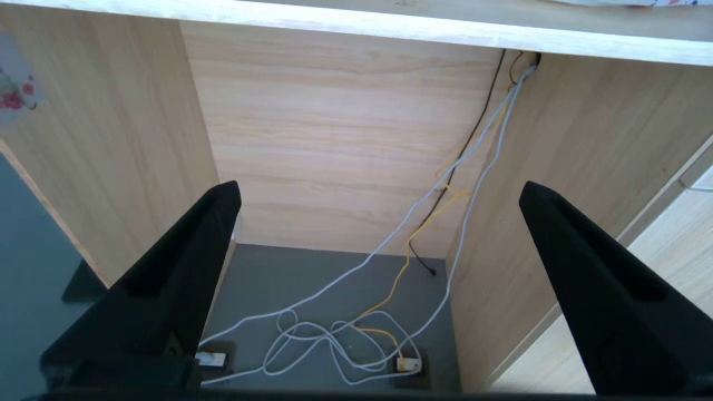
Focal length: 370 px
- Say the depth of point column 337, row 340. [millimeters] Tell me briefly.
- From the lens, point column 337, row 340 is about 1141mm away.
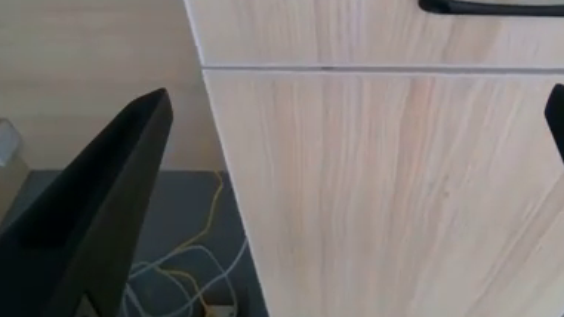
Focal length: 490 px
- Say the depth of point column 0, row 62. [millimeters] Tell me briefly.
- From the lens, point column 0, row 62 is about 1129mm away.
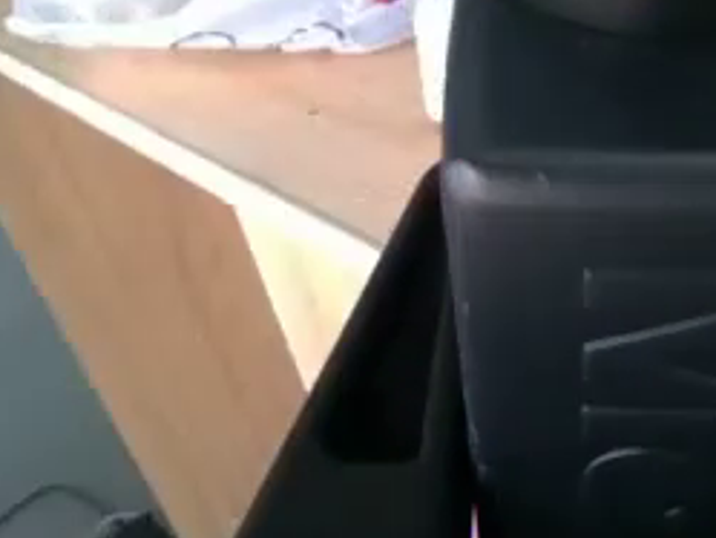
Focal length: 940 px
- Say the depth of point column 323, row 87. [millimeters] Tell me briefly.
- From the lens, point column 323, row 87 is about 478mm away.
